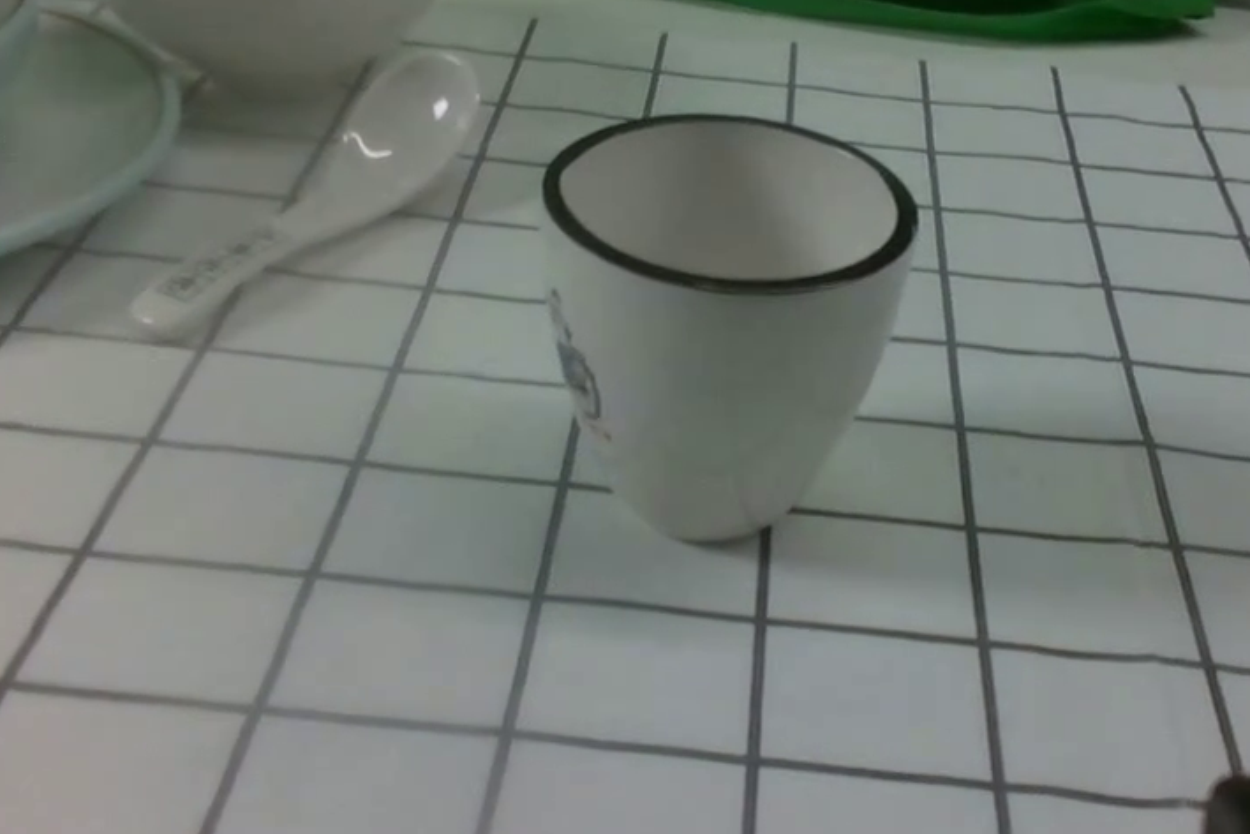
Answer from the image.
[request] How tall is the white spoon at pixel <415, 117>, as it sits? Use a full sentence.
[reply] The white spoon at pixel <415, 117> rises 1.0 inches from the table.
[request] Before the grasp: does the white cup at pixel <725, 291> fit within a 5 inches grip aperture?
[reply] Yep
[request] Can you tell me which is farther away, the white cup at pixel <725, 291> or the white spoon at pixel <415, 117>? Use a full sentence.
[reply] Of the white cup at pixel <725, 291> and the white spoon at pixel <415, 117>, the one sitting further away is the white spoon.
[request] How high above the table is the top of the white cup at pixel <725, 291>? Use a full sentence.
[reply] The top of the white cup at pixel <725, 291> is 3.1 inches above the table.
